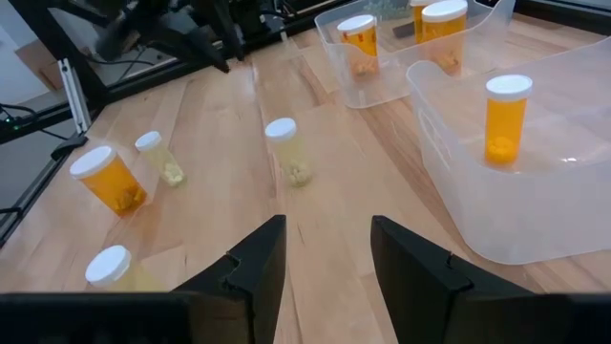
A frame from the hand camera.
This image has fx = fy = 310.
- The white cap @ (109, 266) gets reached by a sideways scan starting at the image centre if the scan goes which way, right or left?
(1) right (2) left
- (2) left
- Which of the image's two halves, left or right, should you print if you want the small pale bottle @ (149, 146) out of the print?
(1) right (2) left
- (1) right
